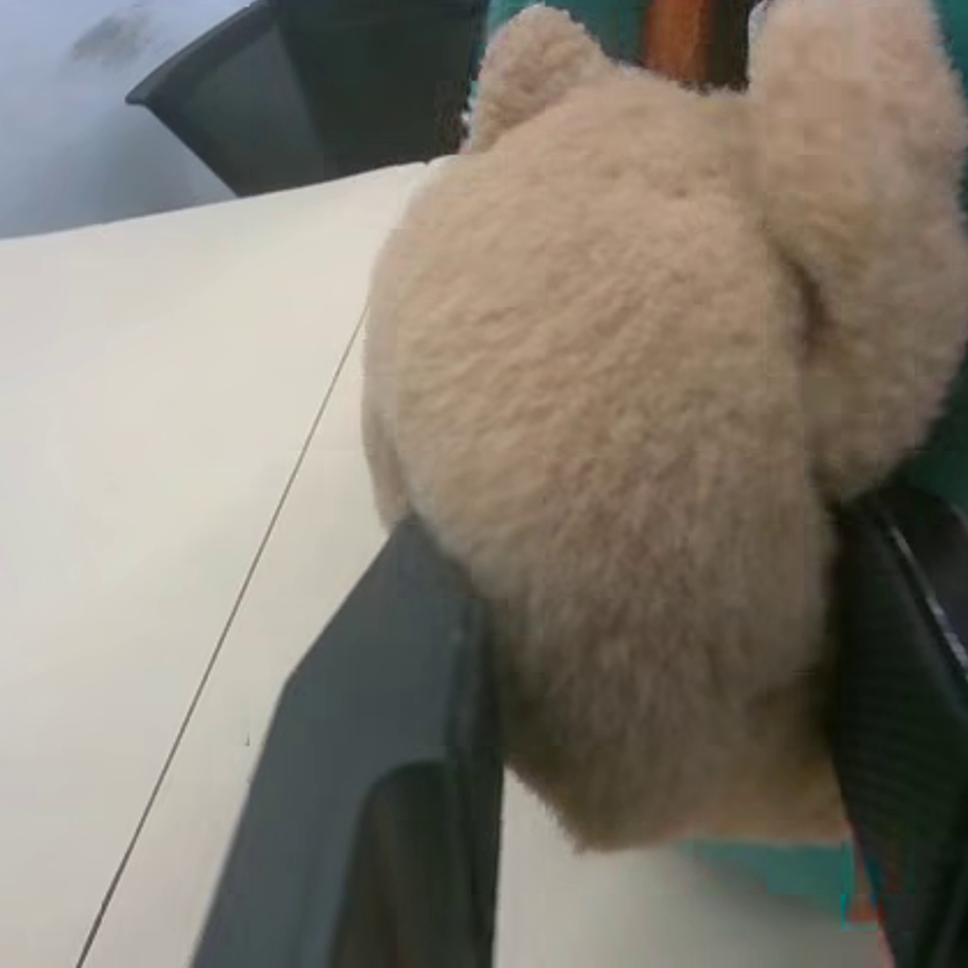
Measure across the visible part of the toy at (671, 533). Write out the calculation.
Real size ≈ 7.0 cm
Opposite edges: (671, 82), (671, 839)
Size in pixels = 839 − 82 = 757 px
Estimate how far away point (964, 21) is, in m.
0.083
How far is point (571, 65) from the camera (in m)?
0.096
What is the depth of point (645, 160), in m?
0.081
